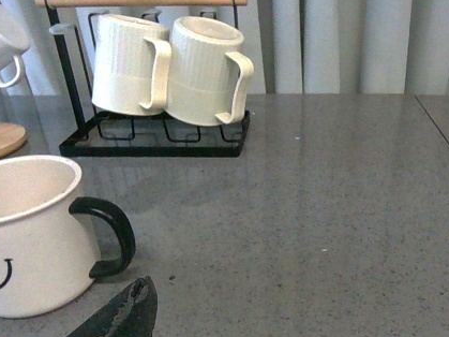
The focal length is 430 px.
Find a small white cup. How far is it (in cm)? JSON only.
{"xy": [134, 50], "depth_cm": 45.2}
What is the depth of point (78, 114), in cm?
55.7
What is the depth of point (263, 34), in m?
0.720
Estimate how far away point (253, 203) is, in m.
0.431
